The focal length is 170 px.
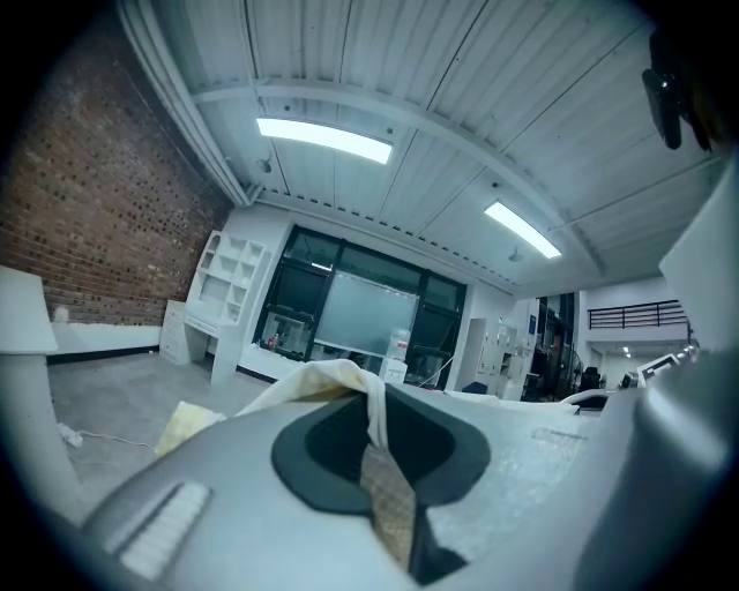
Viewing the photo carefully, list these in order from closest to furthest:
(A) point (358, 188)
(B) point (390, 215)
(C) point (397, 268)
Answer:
(A) point (358, 188)
(B) point (390, 215)
(C) point (397, 268)

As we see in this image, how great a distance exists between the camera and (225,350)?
172.4 cm

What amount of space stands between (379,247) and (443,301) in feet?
5.526

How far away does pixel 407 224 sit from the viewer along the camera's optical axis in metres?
2.616

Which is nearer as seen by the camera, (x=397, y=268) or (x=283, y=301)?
(x=283, y=301)

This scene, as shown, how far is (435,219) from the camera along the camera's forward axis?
2.288 m

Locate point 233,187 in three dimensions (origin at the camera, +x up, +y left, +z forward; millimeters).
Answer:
(1557, 1950, 1821)

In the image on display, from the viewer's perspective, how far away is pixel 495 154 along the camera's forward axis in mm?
952

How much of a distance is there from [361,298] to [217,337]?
7.158 ft

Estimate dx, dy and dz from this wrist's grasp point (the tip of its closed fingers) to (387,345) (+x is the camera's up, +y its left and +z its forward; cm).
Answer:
(-79.3, -25.8, 287.3)

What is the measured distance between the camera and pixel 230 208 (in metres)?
2.301

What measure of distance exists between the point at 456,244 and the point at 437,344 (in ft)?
6.246

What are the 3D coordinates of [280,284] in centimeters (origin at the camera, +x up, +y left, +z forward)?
(22.5, 157.7, 276.8)

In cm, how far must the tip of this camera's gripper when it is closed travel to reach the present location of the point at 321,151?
231.5

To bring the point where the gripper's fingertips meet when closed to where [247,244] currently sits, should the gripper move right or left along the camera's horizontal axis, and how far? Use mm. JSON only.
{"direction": "left", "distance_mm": 1780}

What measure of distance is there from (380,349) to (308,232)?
2.470m

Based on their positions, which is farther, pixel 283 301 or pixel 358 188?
pixel 283 301

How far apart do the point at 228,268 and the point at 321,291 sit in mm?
1502

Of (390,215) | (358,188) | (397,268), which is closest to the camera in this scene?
(358,188)

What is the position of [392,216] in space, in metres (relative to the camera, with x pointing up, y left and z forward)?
(1.252, -0.304, 2.518)

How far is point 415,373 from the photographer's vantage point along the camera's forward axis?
3050 millimetres

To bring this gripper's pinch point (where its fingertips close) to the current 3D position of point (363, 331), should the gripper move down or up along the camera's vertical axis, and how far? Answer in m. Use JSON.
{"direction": "down", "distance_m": 0.533}

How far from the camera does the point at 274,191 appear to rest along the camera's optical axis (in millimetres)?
2456

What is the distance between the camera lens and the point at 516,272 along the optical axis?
2.811 m

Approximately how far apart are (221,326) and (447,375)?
12.114 ft

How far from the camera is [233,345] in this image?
1.917 metres
